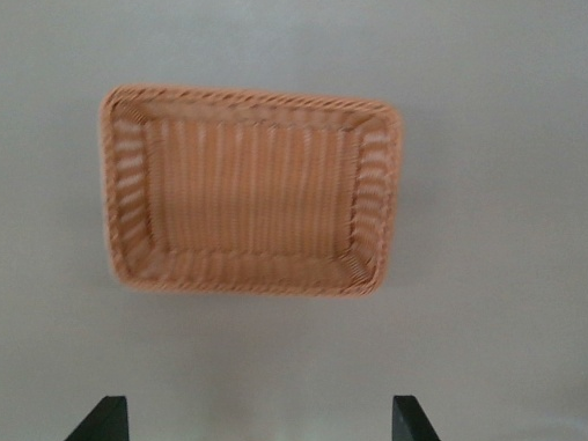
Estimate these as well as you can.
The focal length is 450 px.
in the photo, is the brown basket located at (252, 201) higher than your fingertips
yes
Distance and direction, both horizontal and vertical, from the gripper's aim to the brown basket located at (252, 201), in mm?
left by 38 mm, up by 70 mm
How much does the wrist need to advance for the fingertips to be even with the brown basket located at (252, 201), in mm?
~433 mm
